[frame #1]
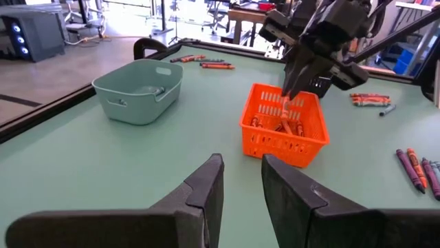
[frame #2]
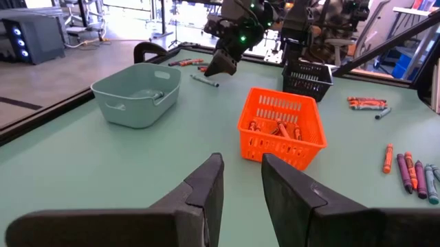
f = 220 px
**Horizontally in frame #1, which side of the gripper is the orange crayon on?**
Right.

